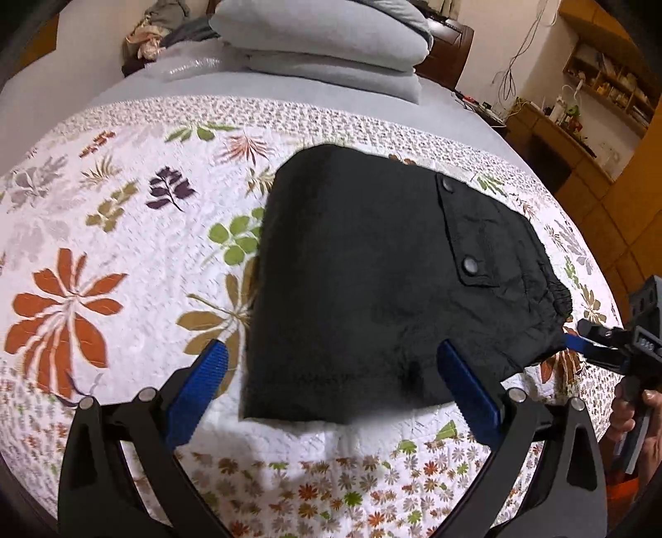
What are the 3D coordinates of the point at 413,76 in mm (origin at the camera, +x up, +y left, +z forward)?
(692, -285, 667)

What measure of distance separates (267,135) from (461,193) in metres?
0.33

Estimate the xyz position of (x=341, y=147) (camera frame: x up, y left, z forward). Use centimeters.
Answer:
(12.0, -0.8, 22.2)

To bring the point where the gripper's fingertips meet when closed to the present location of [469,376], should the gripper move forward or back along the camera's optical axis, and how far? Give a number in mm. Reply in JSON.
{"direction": "back", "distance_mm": 50}

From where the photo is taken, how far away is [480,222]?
21.9 centimetres

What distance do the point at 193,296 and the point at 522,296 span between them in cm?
29.4

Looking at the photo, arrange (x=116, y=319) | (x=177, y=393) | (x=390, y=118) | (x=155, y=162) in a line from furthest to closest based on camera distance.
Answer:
(x=390, y=118)
(x=155, y=162)
(x=116, y=319)
(x=177, y=393)

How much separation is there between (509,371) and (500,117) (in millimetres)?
2431

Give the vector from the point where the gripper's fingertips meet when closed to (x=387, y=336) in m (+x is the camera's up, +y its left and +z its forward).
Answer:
(-0.004, -0.033, 0.016)

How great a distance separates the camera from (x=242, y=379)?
15.8 centimetres

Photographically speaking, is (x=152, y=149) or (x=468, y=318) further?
(x=152, y=149)

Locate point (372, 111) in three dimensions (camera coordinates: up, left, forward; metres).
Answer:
(0.435, -0.108, 0.580)

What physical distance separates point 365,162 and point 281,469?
0.25 meters

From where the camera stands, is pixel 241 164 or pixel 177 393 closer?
pixel 177 393

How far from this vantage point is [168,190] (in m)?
0.25

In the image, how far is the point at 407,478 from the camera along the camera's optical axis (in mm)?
140

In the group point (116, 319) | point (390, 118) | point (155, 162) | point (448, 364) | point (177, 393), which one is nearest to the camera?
point (177, 393)

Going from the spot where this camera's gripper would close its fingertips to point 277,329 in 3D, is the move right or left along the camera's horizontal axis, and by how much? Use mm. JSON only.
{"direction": "left", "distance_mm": 31}

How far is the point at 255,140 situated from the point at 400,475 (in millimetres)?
468

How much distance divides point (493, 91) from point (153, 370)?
2532 mm

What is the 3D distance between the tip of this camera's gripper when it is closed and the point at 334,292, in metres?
0.03

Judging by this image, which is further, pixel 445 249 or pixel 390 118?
pixel 390 118

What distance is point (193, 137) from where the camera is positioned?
0.33 metres

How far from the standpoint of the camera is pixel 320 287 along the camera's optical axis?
145mm

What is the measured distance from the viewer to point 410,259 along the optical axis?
7.03 inches

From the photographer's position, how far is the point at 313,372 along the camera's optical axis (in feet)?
0.42

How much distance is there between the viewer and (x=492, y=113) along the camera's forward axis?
1436 millimetres
